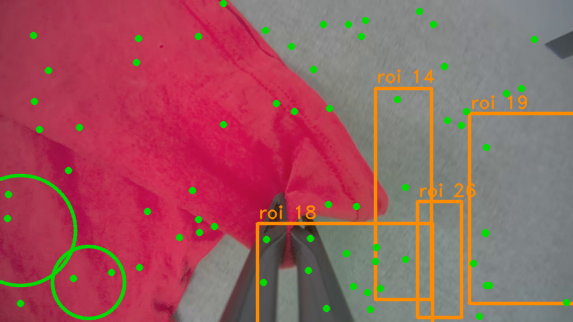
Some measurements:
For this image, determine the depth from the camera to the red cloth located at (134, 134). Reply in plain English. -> 123 mm or so.
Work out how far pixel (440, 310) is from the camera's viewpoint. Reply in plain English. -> Looks like 142 mm.
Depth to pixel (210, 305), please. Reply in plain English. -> About 132 mm.
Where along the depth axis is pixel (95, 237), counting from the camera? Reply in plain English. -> It's about 126 mm away.
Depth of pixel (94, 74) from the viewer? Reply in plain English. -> Close to 124 mm.
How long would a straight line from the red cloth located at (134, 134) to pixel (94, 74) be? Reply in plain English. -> Roughly 45 mm.
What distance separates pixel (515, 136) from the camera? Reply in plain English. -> Its depth is about 144 mm.
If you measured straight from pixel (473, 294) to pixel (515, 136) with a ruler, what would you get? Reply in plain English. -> About 113 mm.
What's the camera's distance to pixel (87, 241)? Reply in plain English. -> Its depth is about 126 mm.
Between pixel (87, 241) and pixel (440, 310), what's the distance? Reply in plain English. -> About 228 mm, straight-line.
